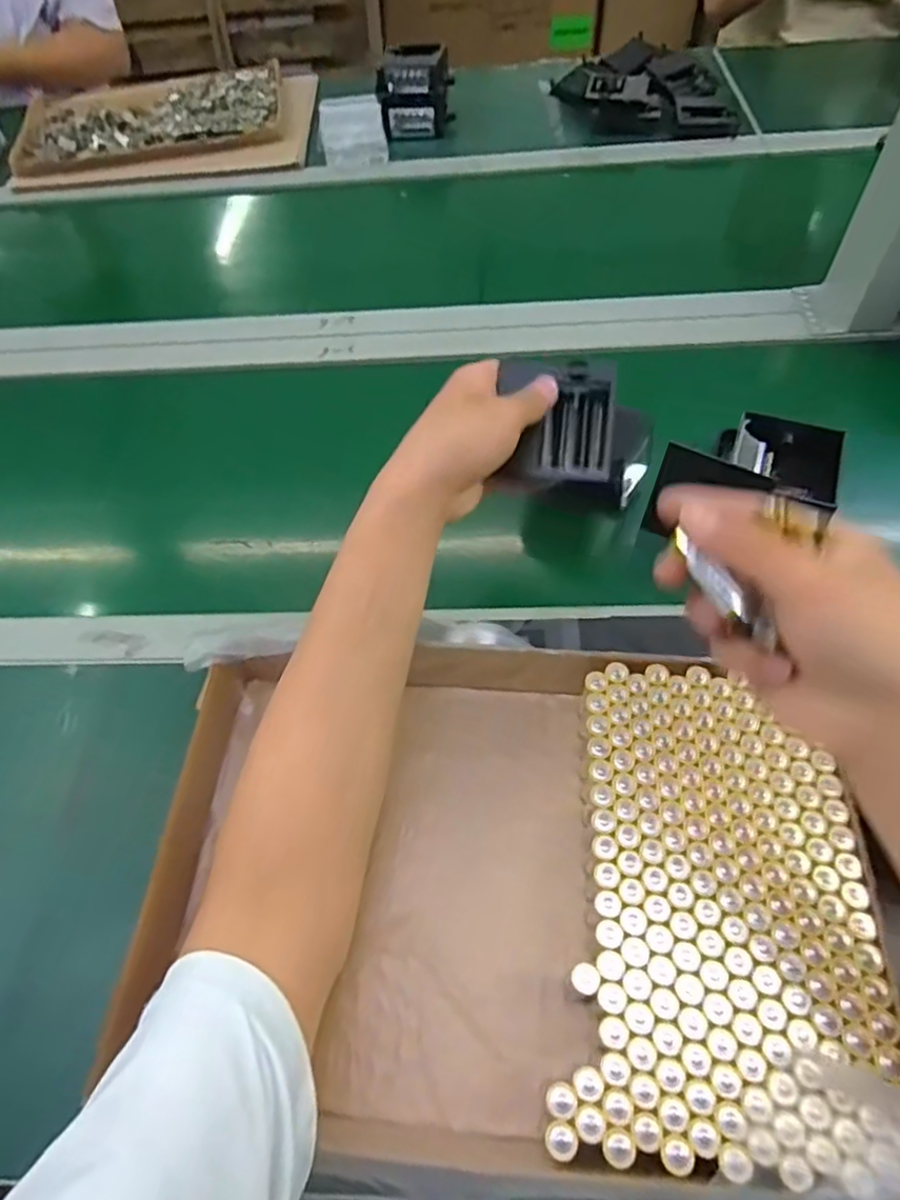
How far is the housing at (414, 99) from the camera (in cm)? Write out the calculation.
Endpoints: (414, 44), (414, 141)
True size ~ 13.5 cm
Apparent size = 141 - 44 = 97 px
Focal length ~ 670 px
Distance = focal length * true size / apparent size = 670 * 13.5 / 97 = 93.2 cm
